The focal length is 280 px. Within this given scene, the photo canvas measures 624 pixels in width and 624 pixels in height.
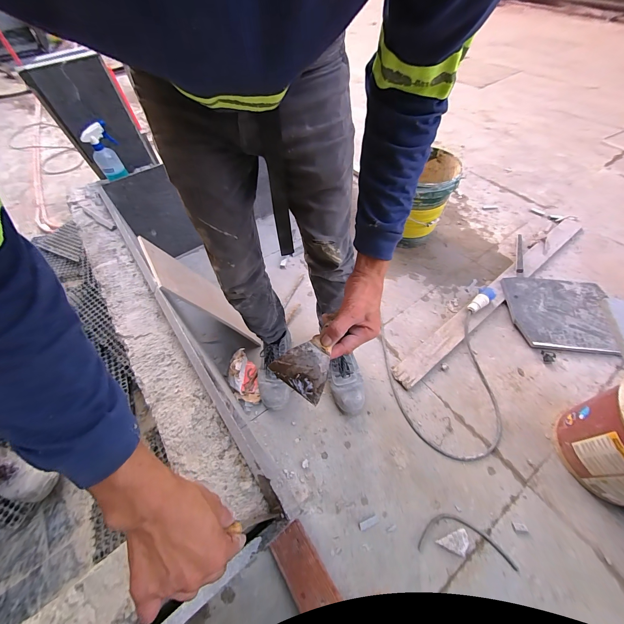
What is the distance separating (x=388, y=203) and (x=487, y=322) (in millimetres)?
931

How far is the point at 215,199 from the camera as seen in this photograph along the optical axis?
1.611 feet

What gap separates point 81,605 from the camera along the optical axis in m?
0.403

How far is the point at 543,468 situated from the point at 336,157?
997 millimetres

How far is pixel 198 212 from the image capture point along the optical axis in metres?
0.502

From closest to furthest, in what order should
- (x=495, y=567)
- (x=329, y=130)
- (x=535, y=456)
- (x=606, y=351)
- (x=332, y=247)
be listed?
(x=329, y=130) → (x=332, y=247) → (x=495, y=567) → (x=535, y=456) → (x=606, y=351)

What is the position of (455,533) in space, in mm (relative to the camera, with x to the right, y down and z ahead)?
(364, 564, 704)

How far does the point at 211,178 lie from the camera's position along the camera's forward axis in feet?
1.554

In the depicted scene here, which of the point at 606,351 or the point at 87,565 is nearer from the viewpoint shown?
the point at 87,565

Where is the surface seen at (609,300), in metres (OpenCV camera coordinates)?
(0.739, -0.029, 0.687)

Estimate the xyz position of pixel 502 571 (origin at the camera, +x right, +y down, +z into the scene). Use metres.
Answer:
(0.461, 0.628, 0.671)

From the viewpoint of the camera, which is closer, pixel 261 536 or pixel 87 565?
pixel 261 536

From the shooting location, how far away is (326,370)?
36.8 centimetres

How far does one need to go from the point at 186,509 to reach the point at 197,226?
1.462 feet

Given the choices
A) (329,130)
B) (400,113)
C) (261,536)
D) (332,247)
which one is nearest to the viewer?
(400,113)

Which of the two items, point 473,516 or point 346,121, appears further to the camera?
point 473,516

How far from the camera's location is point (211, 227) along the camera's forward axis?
515mm

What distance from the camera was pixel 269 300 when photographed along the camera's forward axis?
73.8cm

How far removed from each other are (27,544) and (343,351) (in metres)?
1.300

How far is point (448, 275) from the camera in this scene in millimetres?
1233

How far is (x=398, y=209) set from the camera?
1.198ft

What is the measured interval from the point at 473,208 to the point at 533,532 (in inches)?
57.43

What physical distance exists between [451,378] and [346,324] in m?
0.752
